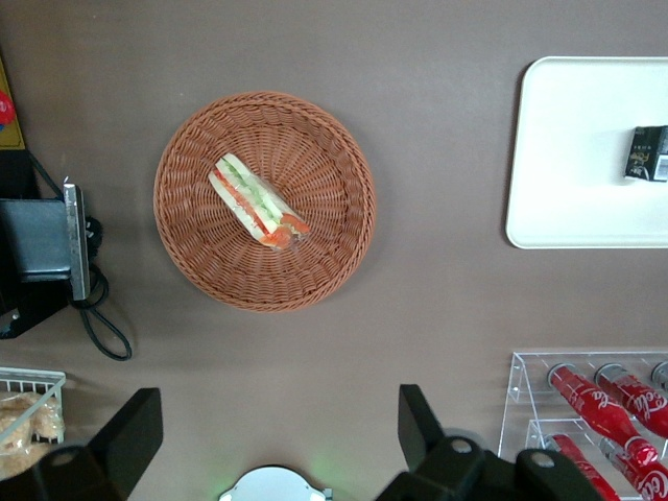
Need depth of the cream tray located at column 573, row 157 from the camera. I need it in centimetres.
58.2

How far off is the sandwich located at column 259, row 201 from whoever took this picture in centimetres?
48.4

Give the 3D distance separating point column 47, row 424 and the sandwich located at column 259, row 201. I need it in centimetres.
51.0

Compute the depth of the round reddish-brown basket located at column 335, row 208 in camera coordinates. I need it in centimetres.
57.9

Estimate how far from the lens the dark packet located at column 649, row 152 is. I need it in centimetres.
54.6

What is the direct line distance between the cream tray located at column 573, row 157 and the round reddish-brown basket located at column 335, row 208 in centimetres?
35.2

